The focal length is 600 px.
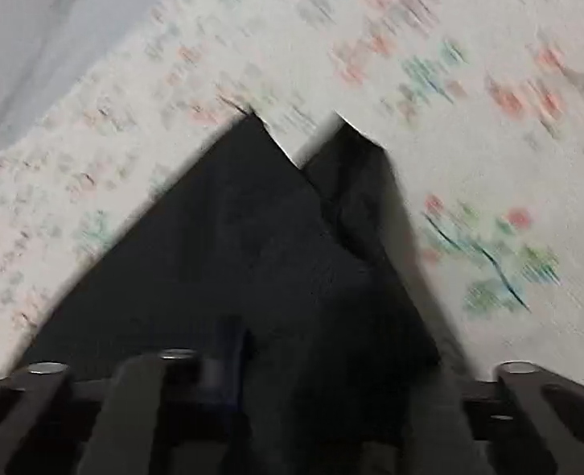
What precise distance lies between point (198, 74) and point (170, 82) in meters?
0.038

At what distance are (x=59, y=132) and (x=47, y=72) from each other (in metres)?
0.314

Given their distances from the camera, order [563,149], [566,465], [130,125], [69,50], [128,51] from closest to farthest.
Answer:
[566,465] → [563,149] → [130,125] → [128,51] → [69,50]

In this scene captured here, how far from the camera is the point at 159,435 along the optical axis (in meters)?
0.076

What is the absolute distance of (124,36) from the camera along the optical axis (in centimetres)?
60.6

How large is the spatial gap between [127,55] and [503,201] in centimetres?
46.0

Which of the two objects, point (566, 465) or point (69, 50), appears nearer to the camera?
point (566, 465)

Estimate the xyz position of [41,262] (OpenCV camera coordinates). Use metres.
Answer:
(-0.196, 0.022, 0.442)

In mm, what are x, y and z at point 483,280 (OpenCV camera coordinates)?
(54, 13, 165)

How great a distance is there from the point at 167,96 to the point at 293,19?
124 mm

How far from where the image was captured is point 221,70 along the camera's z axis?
371 mm

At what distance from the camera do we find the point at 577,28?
179 mm

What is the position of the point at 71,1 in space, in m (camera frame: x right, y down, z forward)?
(-0.438, -0.459, 1.059)

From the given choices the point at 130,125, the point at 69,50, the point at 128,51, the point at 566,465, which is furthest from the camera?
the point at 69,50

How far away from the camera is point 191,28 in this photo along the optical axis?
457mm

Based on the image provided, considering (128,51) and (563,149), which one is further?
(128,51)

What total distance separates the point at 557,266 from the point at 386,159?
0.086 meters

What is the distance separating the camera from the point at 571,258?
0.147 metres

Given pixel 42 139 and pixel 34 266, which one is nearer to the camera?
pixel 34 266

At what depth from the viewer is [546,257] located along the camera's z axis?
15.3cm

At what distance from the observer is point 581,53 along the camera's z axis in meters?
0.174

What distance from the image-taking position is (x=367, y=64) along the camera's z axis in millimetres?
258

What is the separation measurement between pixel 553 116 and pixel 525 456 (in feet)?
0.426
